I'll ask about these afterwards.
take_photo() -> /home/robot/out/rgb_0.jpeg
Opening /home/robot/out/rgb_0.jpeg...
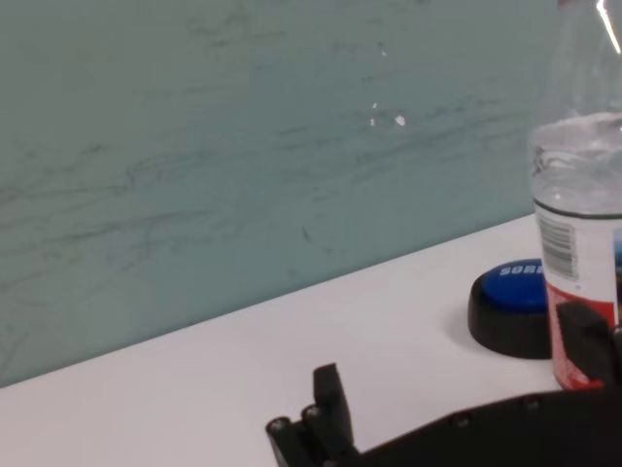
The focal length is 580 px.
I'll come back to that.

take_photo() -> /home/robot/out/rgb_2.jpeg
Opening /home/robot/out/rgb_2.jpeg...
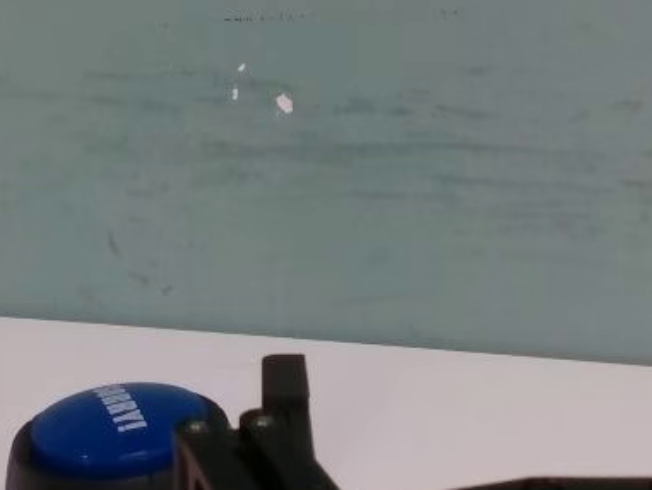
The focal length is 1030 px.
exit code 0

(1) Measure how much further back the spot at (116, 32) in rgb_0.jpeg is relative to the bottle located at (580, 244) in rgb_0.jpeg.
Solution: 19.4 cm farther.
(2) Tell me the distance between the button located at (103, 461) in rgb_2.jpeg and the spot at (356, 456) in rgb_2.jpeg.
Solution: My estimate is 11.2 cm.
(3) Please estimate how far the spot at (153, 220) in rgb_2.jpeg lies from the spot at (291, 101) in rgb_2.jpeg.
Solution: Looks like 10.4 cm.
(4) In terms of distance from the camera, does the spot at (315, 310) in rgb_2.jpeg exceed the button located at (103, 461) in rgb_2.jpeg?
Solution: Yes
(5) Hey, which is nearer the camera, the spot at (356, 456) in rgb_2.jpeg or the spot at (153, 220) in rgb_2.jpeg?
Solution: It's the spot at (356, 456) in rgb_2.jpeg.
